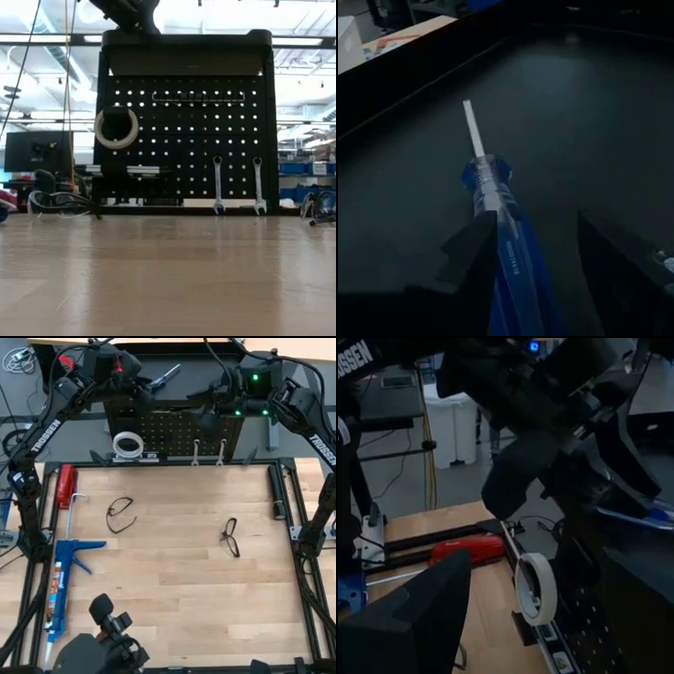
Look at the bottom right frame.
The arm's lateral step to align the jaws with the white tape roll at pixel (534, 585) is 3 cm to the right.
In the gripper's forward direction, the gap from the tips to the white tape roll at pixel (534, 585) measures 25 cm.
